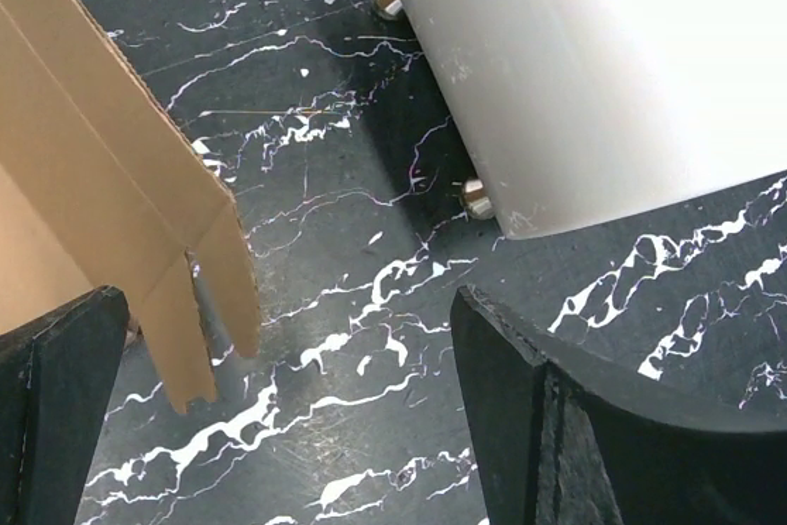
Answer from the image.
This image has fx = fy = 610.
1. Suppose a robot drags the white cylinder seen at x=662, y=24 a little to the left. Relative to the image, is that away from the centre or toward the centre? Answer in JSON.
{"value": "toward the centre"}
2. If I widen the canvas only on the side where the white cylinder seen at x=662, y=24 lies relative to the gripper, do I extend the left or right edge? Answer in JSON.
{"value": "right"}
